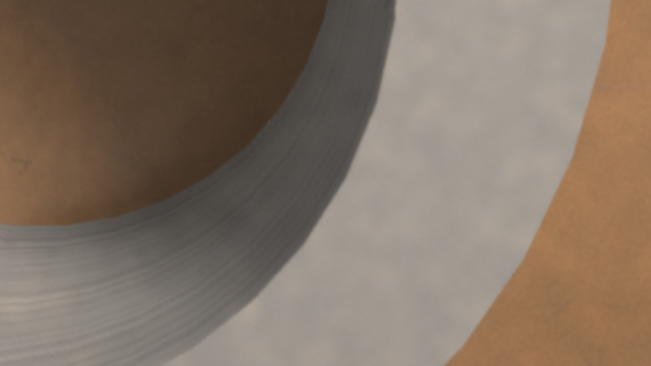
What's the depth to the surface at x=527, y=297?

Roughly 13.3 centimetres.

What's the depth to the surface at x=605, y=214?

Roughly 13.0 centimetres.

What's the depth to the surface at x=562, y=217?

Roughly 13.0 centimetres.

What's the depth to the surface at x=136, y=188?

Roughly 12.3 centimetres.

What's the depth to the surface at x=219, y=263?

Roughly 9.1 centimetres.

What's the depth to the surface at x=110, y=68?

Roughly 11.8 centimetres.

